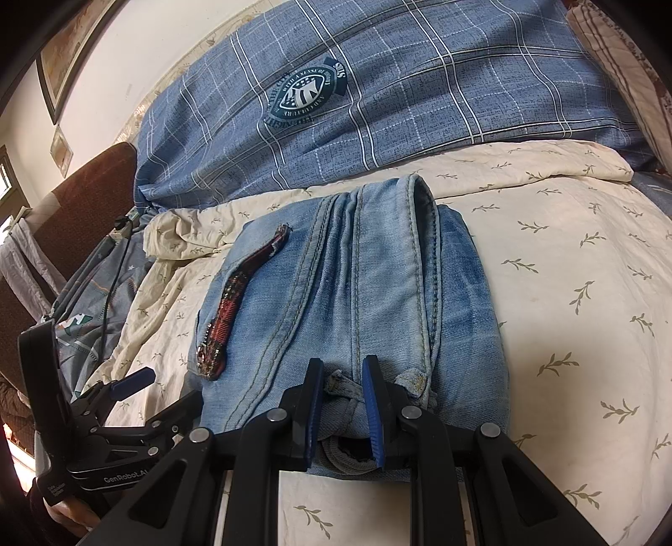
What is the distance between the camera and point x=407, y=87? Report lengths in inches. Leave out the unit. 10.8
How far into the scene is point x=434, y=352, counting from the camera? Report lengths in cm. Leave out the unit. 11.7
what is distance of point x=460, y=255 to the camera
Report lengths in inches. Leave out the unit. 5.9
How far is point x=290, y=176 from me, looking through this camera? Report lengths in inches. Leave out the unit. 15.6
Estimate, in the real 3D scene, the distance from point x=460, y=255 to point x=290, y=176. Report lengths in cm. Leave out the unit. 34.3
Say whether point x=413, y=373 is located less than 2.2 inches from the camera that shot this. No.
